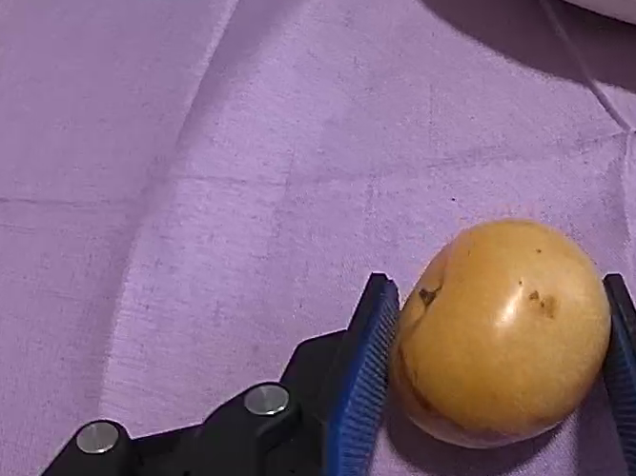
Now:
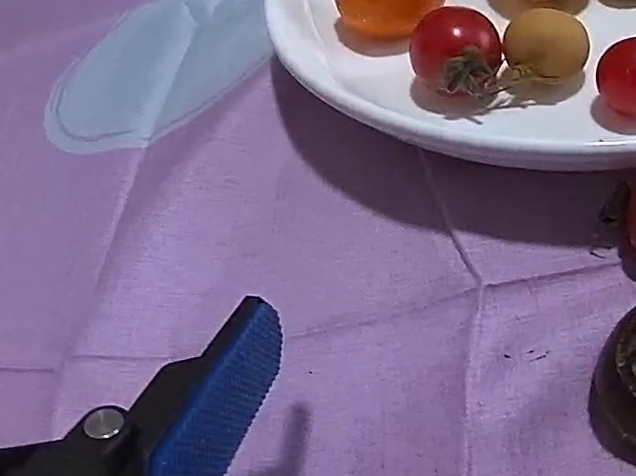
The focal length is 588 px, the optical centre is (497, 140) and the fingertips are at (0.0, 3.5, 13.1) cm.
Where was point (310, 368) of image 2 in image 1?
[453, 194]
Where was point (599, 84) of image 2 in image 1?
out of view
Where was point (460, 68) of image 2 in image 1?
out of view
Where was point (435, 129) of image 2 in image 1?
out of view
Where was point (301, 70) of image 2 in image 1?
out of view
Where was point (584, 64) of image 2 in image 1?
out of view
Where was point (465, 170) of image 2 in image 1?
[599, 36]
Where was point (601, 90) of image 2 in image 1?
out of view
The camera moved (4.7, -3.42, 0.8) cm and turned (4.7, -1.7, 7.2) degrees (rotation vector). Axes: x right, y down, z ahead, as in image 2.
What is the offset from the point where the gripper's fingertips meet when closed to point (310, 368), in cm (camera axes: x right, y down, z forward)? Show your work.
In image 1: (453, 194)
Lens distortion: too large to triangulate
Depth by eye ≈ 14.6 cm
Right of the camera ≈ -5.1 cm
Down from the camera ≈ 6.2 cm
From the fingertips = (right, down, depth) - fingertips = (-5.1, 6.2, 14.6) - (0.0, 3.5, 13.1) = (-5.1, 2.7, 1.5) cm
Between the fingers? no
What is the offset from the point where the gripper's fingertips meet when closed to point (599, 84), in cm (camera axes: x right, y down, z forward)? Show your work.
In image 1: out of view, so can't triangulate
Depth by eye ≈ 18.4 cm
Right of the camera = (x - centre x) · depth / focal length = (599 - 497) · 18.4 / 588 = 3.2 cm
Down from the camera = (y - centre y) · depth / focal length = (84 - 140) · 18.4 / 588 = -1.8 cm
From the fingertips = (right, down, depth) - fingertips = (3.2, -1.8, 18.4) - (0.0, 3.5, 13.1) = (3.2, -5.3, 5.3) cm
Between the fingers? no
